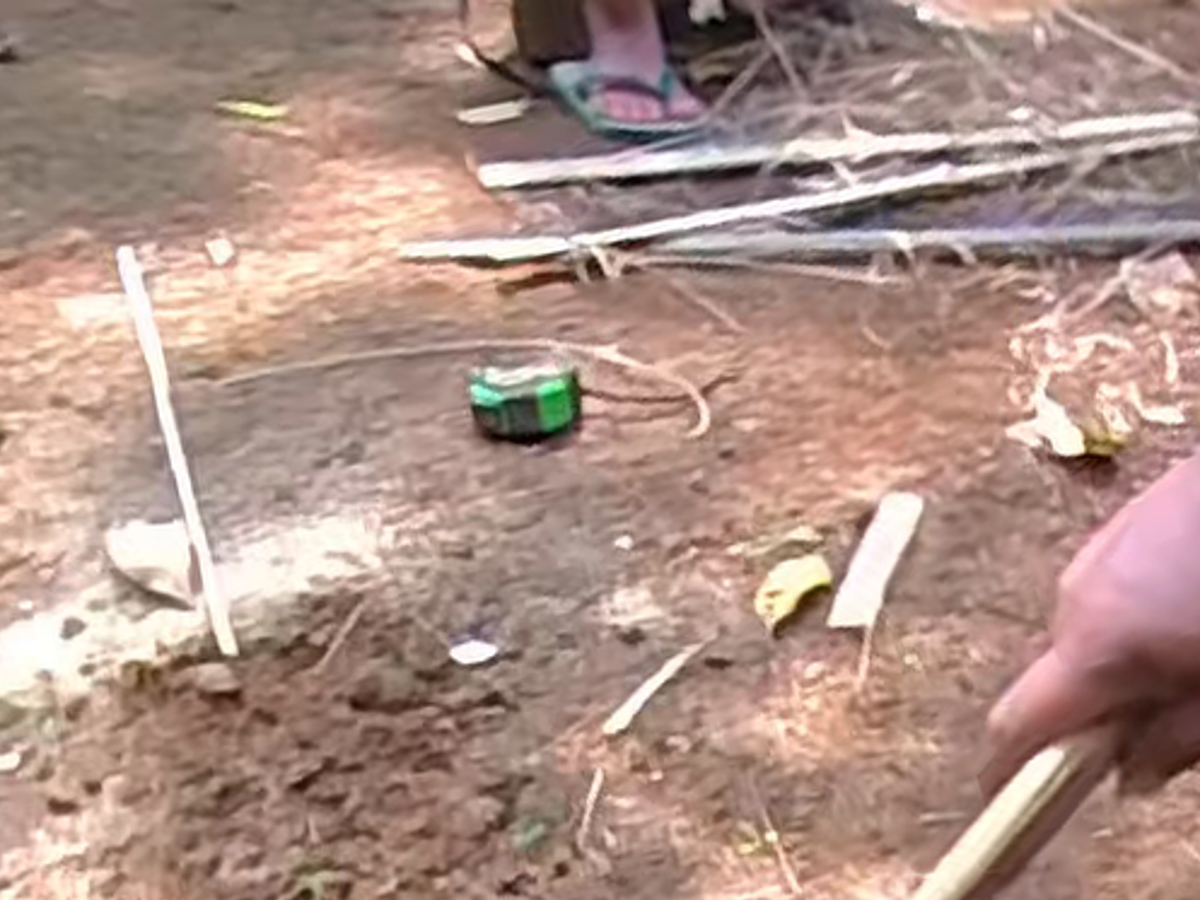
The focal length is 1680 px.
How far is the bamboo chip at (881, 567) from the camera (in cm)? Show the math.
Endpoints: (907, 492), (845, 628)
Actual size ≈ 9.0 cm
Size in pixels = √((907 − 845)² + (628 − 492)²) = 149 px
Depth = focal length × actual size / size in pixels = 1680 × 9.0 / 149 = 101.5 cm
